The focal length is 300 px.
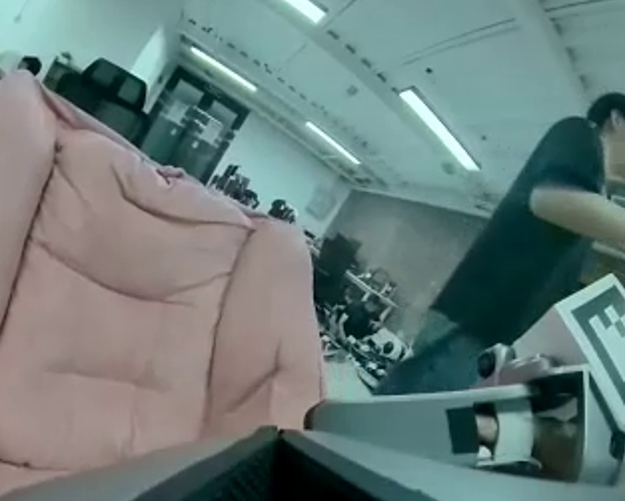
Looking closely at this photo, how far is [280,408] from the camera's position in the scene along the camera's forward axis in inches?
17.28

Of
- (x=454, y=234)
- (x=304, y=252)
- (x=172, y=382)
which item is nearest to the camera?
(x=172, y=382)

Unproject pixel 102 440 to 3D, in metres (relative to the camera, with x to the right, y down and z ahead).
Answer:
(-0.310, 0.280, 0.333)

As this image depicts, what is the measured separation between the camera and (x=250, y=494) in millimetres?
77

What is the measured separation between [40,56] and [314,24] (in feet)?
11.181

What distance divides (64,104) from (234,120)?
16.336 feet

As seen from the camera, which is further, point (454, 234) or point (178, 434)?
point (454, 234)

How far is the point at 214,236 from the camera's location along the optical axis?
0.536 metres

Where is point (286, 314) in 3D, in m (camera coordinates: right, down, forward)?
(-0.047, 0.118, 0.545)

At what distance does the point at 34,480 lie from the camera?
0.748 ft

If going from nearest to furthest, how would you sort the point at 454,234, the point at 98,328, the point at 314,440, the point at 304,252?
the point at 314,440
the point at 98,328
the point at 304,252
the point at 454,234

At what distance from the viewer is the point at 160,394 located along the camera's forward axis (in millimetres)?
423

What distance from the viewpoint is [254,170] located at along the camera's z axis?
4.913 metres

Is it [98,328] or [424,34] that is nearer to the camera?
[98,328]

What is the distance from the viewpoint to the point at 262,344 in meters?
0.510

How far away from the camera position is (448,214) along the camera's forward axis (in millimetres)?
4684

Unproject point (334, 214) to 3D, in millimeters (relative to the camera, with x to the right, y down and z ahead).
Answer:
(379, -619, 5206)

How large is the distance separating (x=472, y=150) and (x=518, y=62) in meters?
1.632

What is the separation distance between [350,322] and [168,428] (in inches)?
142.34

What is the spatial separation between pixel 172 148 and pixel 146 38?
182.1cm

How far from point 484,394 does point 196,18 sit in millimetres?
5515

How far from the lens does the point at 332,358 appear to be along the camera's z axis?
3.332 meters

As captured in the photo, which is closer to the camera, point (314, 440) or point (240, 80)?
point (314, 440)
